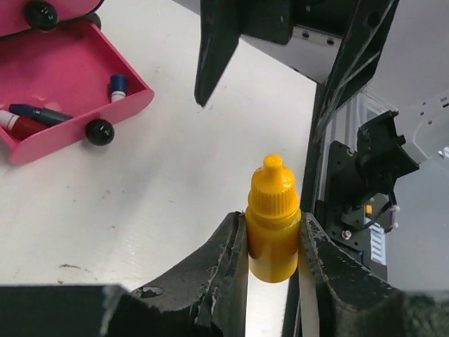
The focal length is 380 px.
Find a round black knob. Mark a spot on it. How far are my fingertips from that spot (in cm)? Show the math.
Where the fingertips would meet: pixel (275, 222), depth: about 14.9 cm
Round black knob: pixel (99, 129), depth: about 40.6 cm
Forward = object depth - fingertip depth = 40.6 - 14.9 = 25.7 cm
Right of the fingertips: about -19.4 cm
Down from the fingertips: about -6.9 cm
Total distance = sqrt(forward^2 + right^2 + down^2) = sqrt(25.7^2 + (-19.4)^2 + (-6.9)^2) = 32.9 cm
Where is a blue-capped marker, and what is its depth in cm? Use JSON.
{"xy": [46, 116], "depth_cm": 38.9}
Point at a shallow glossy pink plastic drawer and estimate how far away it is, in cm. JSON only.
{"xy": [48, 70], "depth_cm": 43.8}
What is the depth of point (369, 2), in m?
0.223
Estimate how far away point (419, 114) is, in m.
0.481
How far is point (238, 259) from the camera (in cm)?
10.2
